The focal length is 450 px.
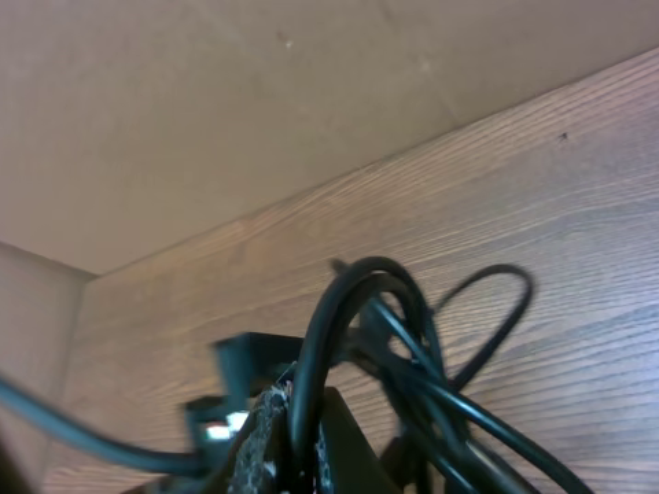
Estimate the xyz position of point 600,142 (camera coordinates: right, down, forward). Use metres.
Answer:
(0.275, -0.107, 0.459)

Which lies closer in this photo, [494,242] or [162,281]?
[494,242]

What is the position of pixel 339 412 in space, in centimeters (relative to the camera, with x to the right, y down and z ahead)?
(0.2, 2.9, 7.9)

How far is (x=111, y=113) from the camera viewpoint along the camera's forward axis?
0.523 metres

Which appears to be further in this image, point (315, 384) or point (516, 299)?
point (516, 299)

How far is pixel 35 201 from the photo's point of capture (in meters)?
0.694

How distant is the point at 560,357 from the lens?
0.413m

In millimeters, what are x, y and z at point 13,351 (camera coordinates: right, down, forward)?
(-629, 209, 854)

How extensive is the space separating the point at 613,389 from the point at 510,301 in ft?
0.372

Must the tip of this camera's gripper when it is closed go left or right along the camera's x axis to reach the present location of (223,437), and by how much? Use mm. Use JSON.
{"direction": "left", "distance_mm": 38}

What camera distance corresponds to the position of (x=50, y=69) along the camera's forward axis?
46.2cm

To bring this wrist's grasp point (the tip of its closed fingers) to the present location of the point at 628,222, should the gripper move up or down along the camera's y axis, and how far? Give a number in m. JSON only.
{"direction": "up", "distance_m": 0.057}

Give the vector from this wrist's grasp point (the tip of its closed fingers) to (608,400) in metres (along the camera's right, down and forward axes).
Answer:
(0.239, 0.095, 0.288)

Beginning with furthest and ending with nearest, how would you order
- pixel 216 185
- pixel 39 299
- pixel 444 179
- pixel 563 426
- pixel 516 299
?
pixel 39 299, pixel 216 185, pixel 444 179, pixel 516 299, pixel 563 426

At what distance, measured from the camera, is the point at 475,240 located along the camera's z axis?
1.639ft

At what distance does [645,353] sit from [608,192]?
0.153 m

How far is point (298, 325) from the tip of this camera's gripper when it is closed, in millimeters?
512

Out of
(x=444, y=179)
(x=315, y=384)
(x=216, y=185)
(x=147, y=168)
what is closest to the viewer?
(x=315, y=384)

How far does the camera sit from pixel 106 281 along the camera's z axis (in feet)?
3.085

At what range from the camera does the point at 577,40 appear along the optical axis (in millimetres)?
452

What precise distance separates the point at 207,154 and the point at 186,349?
322 millimetres

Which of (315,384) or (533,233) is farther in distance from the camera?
(533,233)

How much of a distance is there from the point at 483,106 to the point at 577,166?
0.422ft

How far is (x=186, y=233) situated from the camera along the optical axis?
2.625 feet

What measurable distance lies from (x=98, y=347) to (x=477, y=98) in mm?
812

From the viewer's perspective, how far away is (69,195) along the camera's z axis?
0.679m

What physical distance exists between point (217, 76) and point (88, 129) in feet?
0.655
